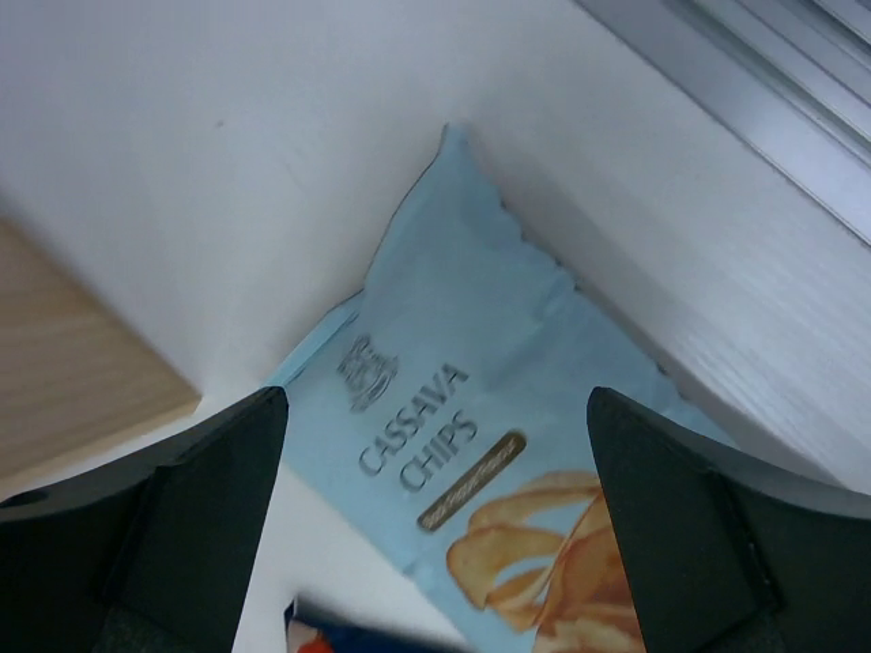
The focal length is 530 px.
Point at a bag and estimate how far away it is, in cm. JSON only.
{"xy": [440, 388], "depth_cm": 20.7}
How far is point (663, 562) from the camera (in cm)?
10.0
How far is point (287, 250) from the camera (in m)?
0.309
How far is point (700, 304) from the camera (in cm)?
24.5
